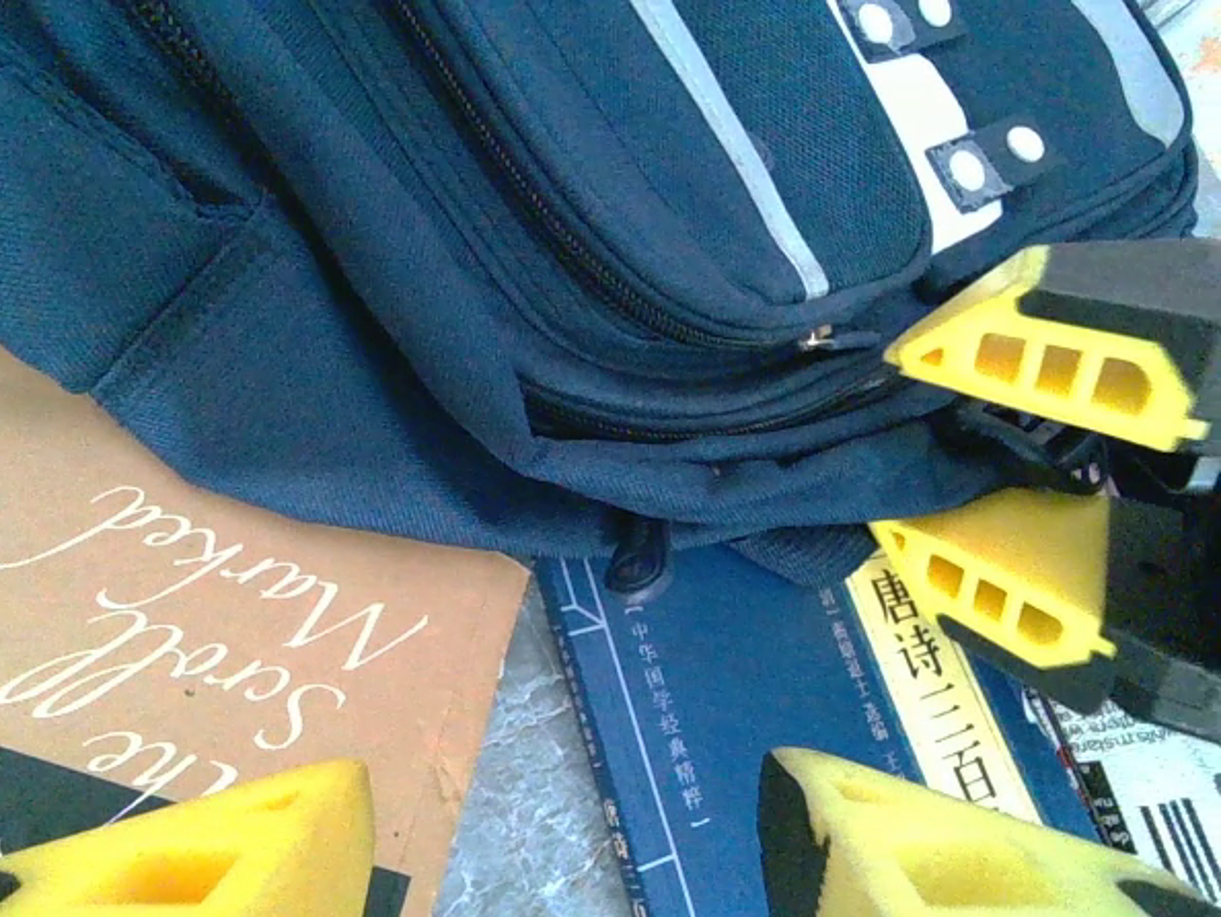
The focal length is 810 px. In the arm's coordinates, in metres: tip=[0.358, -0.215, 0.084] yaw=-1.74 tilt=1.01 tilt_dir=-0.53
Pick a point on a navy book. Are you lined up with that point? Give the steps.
Navy book: pixel (767, 698)
Spot straight below the gripper: (403, 828)
Error right in the picture ≈ 0.087 m
Error up in the picture ≈ 0.031 m
Picture right, in the arm's axes = (cos(yaw), sin(yaw)) = (cos(-1.74), sin(-1.74)) = (-0.168, -0.986)
Picture up, in the arm's axes = (-sin(yaw), cos(yaw)) = (0.986, -0.168)
Move = error right × picture right + error up × picture up = 0.087 × (-0.168, -0.986) + 0.031 × (0.986, -0.168) = (0.016, -0.091) m
Goal = tip + move = (0.358, -0.215) + (0.016, -0.091) = (0.374, -0.306) m
Distance to move = √(0.016² + (-0.091)²) = 0.092 m
Lined up (within 0.02 m)? 0.092 ≥ 0.02, so no
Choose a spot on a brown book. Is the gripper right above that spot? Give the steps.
Brown book: pixel (151, 597)
Spot straight below the gripper: (403, 828)
Error right in the picture ≈ -0.047 m
Error up in the picture ≈ 0.034 m
Picture right, in the arm's axes = (cos(yaw), sin(yaw)) = (cos(-1.74), sin(-1.74)) = (-0.168, -0.986)
Picture up, in the arm's axes = (-sin(yaw), cos(yaw)) = (0.986, -0.168)
Move = error right × picture right + error up × picture up = -0.047 × (-0.168, -0.986) + 0.034 × (0.986, -0.168) = (0.041, 0.041) m
Goal = tip + move = (0.358, -0.215) + (0.041, 0.041) = (0.399, -0.174) m
Distance to move = √(0.041² + 0.041²) = 0.058 m
Lined up (within 0.02 m)? 0.058 ≥ 0.02, so no
